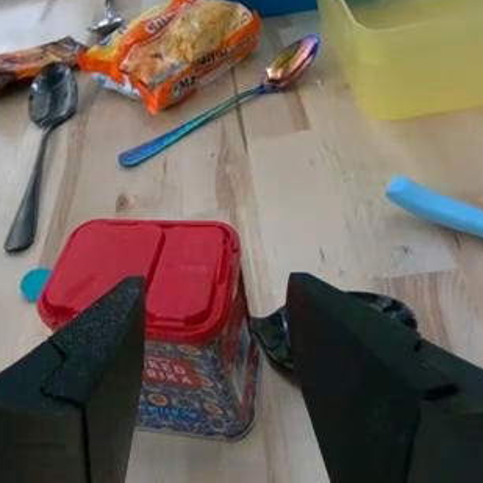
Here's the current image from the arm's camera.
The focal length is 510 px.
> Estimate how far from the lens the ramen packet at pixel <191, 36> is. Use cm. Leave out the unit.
38.4
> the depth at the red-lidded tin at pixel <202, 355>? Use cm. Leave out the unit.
15.8
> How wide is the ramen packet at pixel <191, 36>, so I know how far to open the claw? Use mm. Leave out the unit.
76
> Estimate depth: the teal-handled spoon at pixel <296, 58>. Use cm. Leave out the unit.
37.1
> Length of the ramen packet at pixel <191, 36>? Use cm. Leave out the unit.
11.5
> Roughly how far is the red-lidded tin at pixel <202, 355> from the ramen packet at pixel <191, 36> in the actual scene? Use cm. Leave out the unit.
28.6
